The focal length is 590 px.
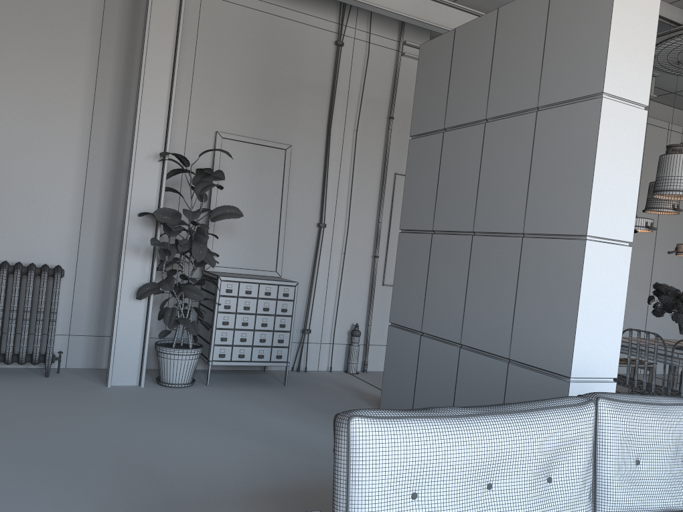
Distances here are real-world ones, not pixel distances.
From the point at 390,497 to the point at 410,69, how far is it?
6080mm

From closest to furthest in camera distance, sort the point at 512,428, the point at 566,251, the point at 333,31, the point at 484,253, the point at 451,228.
the point at 512,428 < the point at 566,251 < the point at 484,253 < the point at 451,228 < the point at 333,31

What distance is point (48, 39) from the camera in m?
5.34

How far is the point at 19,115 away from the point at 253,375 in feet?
10.7

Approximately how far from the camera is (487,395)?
3998 millimetres

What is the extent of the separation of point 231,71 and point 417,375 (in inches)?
141

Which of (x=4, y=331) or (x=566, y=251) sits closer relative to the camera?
(x=566, y=251)

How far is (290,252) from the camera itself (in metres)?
6.47

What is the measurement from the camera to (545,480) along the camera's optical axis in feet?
6.50

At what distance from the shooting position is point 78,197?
18.1ft

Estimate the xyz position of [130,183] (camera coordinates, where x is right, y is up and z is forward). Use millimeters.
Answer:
(-1794, 614, 5042)

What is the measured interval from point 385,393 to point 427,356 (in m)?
0.71

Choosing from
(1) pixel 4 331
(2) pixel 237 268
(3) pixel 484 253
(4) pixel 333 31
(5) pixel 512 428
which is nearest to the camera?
(5) pixel 512 428

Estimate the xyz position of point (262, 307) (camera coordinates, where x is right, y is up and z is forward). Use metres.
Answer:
(-0.76, -0.49, 5.66)

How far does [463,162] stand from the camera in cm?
448

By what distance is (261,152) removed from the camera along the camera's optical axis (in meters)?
6.23

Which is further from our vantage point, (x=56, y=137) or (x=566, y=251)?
(x=56, y=137)

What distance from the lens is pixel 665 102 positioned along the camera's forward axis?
376 inches

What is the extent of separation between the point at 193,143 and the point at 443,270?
9.61 ft

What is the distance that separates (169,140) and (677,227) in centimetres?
794

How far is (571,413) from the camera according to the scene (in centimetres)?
207

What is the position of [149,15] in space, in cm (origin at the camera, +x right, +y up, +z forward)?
(-163, 204, 504)

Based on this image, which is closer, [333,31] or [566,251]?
[566,251]
